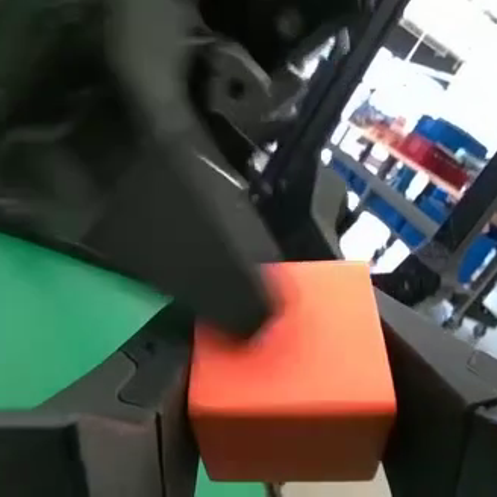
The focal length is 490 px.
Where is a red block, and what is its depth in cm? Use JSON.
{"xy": [291, 349], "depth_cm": 7.6}
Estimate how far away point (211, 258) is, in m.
0.078
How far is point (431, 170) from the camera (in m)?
3.710
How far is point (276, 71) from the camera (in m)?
0.176
